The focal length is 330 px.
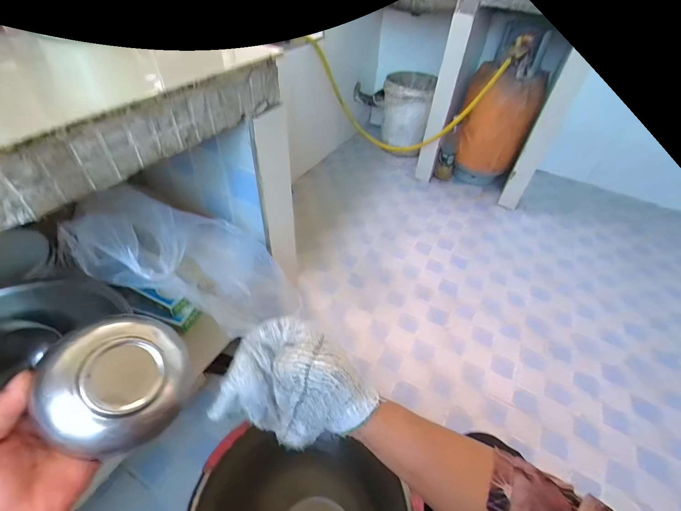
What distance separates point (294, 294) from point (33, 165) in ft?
1.32

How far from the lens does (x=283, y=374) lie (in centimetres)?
30.8

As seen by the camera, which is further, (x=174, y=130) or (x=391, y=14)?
(x=391, y=14)

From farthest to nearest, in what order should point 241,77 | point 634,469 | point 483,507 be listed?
point 634,469 → point 241,77 → point 483,507

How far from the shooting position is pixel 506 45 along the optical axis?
1.36m

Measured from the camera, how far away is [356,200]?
1.55 m

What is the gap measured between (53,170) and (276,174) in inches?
13.11

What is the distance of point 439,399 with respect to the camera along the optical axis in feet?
3.01

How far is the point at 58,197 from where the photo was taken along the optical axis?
0.30 metres

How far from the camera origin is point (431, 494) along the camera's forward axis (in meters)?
0.31

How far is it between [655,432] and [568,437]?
25.4cm

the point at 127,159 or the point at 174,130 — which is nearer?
the point at 127,159

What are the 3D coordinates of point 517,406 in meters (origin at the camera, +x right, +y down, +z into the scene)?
(0.478, 0.408, 0.890)

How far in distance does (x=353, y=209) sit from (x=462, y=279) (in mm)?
601

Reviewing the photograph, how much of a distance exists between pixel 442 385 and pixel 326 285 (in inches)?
18.61

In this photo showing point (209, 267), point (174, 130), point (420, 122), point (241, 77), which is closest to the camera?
point (174, 130)

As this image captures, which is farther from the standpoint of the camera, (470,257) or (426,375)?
(470,257)

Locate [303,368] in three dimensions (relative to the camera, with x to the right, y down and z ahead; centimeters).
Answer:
(-3.4, 10.3, 30.1)

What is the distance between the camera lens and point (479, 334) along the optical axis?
102.6 centimetres

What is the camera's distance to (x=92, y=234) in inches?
18.39

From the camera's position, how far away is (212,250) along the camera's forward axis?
57.1 centimetres

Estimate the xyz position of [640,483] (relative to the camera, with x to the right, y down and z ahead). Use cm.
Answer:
(74.5, 56.7, 82.2)

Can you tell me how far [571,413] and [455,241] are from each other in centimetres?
66.5
